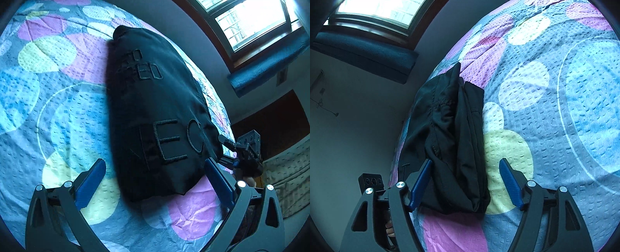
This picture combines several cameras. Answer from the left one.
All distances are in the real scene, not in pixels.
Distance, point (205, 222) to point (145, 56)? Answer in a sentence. Measured point to point, point (205, 222) and point (145, 56) are 318 mm apart.
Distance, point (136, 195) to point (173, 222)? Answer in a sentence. Measured point to point, point (136, 195) and point (173, 222) are 82 mm apart.
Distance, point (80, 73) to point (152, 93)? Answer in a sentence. Measured point to point, point (80, 73) and point (152, 93) are 110 mm apart.
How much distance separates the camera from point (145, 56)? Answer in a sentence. Point (145, 56) lies at roughly 145 mm from the camera.
